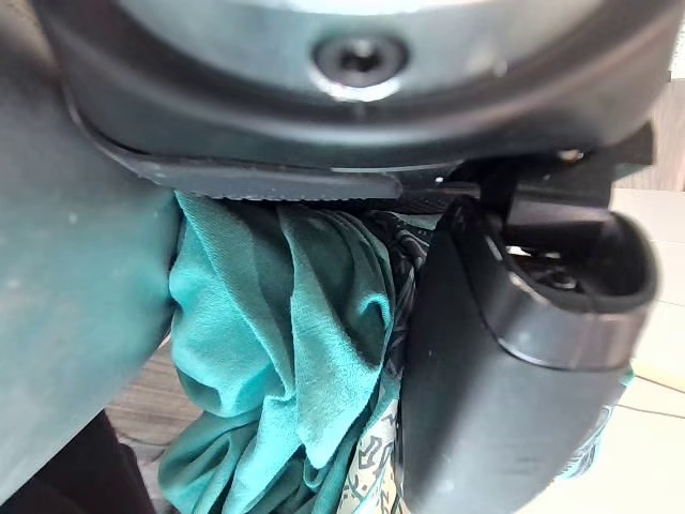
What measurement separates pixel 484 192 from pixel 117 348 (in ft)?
0.316

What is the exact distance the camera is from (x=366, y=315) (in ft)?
0.273

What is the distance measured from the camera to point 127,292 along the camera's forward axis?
79 millimetres

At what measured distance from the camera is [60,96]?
2.37 inches

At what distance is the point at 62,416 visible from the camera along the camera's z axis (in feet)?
0.259

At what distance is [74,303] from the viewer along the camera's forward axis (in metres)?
0.070

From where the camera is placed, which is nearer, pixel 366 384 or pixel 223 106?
pixel 223 106

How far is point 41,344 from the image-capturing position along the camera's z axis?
0.070 m

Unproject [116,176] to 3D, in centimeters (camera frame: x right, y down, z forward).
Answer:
(-5.2, -2.1, 6.9)

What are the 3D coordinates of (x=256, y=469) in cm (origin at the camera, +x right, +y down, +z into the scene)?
(-2.8, 5.4, 8.9)

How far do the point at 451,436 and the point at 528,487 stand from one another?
0.83 inches

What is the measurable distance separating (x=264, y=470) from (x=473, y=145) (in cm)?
9.5

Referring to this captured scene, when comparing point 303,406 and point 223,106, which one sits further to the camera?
point 303,406

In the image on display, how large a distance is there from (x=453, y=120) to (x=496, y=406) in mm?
47

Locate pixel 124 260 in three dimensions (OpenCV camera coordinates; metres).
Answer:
(-0.055, -0.003, 0.076)

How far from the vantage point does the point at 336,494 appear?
0.292ft

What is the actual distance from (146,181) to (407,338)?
0.075 m

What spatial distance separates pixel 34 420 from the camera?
0.074 metres

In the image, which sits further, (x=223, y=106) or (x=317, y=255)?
(x=317, y=255)

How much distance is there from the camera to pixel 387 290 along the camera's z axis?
0.087m
